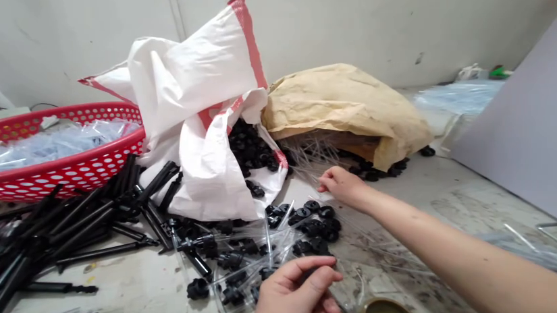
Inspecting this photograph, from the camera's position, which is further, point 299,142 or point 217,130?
point 299,142

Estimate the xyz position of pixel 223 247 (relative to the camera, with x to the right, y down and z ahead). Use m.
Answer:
(-0.086, 0.189, 0.328)

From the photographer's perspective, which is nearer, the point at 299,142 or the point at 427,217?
the point at 427,217

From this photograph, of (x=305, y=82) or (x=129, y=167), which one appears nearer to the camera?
(x=129, y=167)

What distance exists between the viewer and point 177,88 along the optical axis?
36.8cm

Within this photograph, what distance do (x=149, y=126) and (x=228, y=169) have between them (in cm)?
24.4

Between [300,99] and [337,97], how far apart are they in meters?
0.117

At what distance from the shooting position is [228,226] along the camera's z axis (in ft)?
1.046

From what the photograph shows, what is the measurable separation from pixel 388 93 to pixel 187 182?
60.1 cm

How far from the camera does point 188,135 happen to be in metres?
0.357

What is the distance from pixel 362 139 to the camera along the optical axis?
1.987 ft

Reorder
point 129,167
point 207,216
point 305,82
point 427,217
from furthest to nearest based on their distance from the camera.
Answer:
point 305,82, point 129,167, point 207,216, point 427,217

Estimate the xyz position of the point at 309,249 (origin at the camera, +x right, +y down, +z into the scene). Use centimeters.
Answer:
(4.5, 18.5, 33.0)

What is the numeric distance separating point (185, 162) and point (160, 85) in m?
0.198

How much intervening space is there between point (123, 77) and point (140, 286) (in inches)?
18.76

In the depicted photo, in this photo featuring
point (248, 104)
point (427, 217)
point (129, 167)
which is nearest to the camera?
point (427, 217)

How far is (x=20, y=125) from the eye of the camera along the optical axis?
0.498 metres

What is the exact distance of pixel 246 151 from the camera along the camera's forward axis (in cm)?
48.9

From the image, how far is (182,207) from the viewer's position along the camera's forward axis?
1.117ft

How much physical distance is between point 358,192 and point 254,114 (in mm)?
317

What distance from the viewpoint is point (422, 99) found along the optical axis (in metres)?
1.072

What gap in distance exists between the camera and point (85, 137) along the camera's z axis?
487 millimetres

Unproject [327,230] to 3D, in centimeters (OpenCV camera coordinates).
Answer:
(7.8, 16.1, 36.5)
